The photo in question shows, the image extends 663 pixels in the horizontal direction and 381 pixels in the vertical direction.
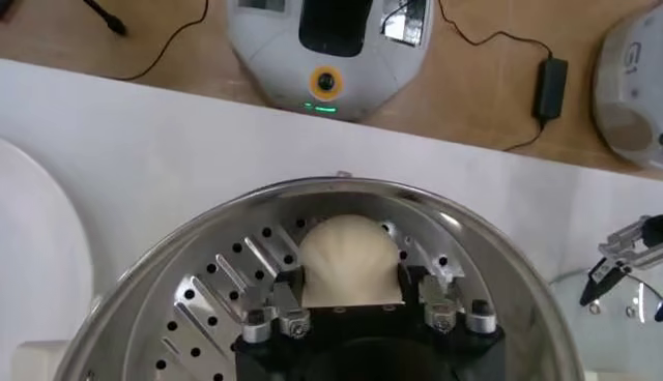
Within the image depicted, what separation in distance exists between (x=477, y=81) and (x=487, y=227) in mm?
1210

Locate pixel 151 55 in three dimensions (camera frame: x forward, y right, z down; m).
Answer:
(1.044, -0.564, -0.437)

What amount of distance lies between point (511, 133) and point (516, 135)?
23 millimetres

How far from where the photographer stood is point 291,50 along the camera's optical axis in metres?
0.866

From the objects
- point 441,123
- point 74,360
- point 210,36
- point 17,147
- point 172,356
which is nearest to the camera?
point 74,360

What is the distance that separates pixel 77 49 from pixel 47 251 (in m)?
0.964

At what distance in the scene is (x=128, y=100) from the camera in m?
0.355

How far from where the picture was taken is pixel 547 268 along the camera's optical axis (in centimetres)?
45.0

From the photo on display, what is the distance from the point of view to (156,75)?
3.445 ft

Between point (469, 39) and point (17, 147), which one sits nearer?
point (17, 147)

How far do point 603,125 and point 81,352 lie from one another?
1.632 meters

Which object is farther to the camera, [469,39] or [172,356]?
[469,39]

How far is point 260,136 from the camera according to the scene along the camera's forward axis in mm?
381

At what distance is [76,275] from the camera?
34.5 centimetres

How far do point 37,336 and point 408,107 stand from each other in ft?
3.665

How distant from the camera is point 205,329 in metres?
0.241

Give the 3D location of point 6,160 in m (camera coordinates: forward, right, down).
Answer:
(0.329, -0.319, -0.035)

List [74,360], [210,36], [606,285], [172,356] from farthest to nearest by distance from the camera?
[210,36] > [606,285] > [172,356] > [74,360]

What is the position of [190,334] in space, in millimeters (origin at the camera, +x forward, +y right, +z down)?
(239, -102, 97)

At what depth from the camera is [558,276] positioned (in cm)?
45.1

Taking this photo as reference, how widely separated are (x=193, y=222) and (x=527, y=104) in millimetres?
1407

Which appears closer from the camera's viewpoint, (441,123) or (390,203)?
(390,203)

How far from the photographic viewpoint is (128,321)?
0.207m
